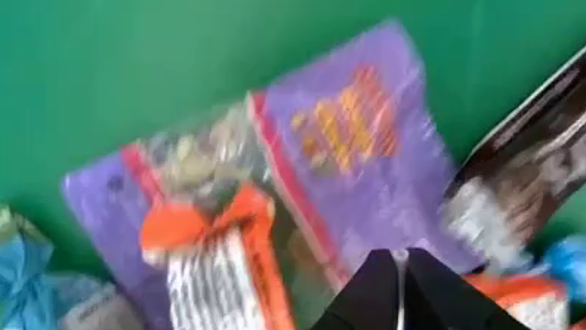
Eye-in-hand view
[INFO] the purple wrapper at [345, 141] range from camera: 12.2cm
[INFO] the dark brown bar at [580, 105] z-depth: 12.4cm
[INFO] distance the dark brown bar at [580, 105] to the purple wrapper at [345, 141]: 6.5cm
[INFO] the spot at pixel [392, 310] vs the spot at pixel [49, 287] nearer: the spot at pixel [392, 310]
[INFO] Distance (the spot at pixel [435, 61], the spot at pixel [234, 225]): 7.2cm
[INFO] distance camera to the spot at pixel [234, 225]: 11.6cm
[INFO] camera depth of the spot at pixel [25, 73]: 12.7cm
[INFO] measured distance the spot at pixel [113, 283] to the spot at pixel [392, 310]: 8.2cm
